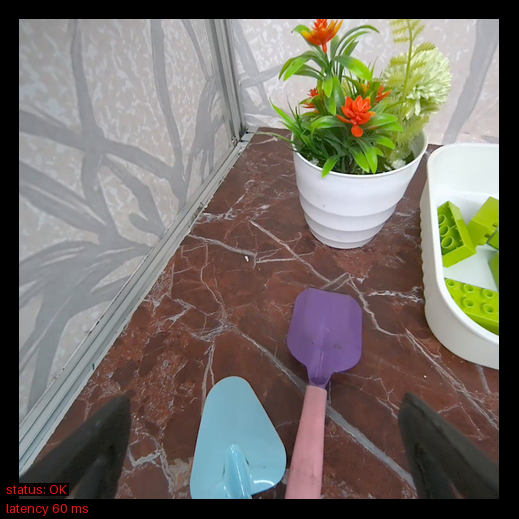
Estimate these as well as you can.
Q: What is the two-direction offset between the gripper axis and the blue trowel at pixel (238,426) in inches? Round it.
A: 1 to the left and 5 down
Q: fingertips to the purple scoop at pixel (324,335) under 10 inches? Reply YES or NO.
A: YES
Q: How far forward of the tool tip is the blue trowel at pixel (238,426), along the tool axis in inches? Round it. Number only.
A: 3
